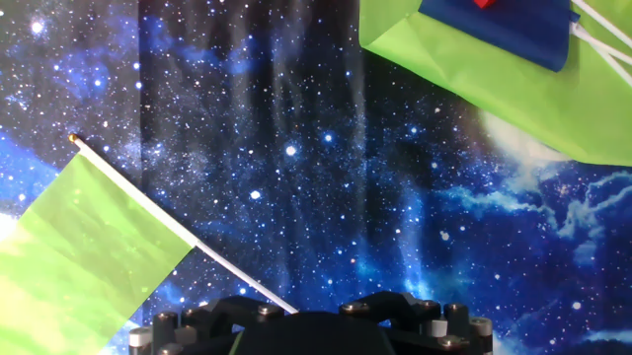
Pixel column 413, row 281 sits 42 cm from the camera.
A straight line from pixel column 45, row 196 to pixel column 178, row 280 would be 15 cm long.
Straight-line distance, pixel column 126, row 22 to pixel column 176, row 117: 10 cm.
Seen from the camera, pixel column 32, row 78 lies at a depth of 42 cm.
